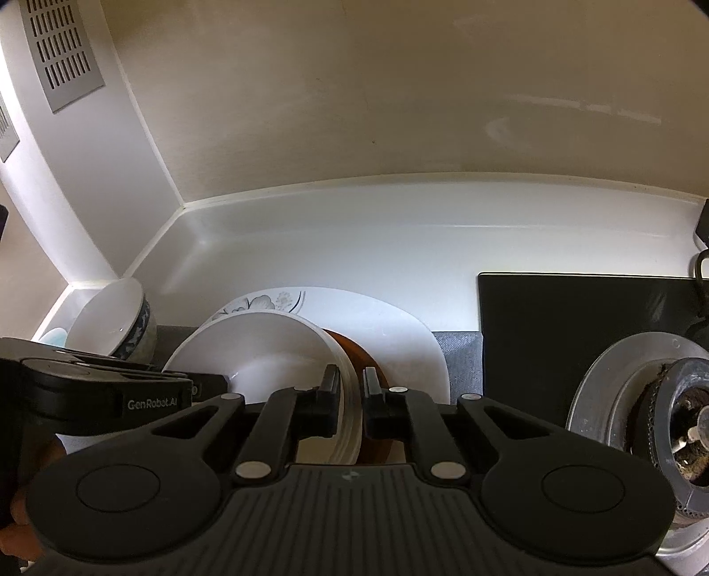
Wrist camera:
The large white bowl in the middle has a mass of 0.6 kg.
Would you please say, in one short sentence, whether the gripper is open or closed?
The gripper is nearly closed, with its fingertips pinched around a thin rim.
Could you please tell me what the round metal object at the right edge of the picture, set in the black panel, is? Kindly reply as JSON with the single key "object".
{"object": "gas burner"}
camera to the white bowls @ (265, 350) distance pls
Report lengths in cm. Number only.
18.1
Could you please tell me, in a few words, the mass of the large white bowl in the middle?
0.6 kg
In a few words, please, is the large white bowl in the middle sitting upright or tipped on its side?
Tipped on its side
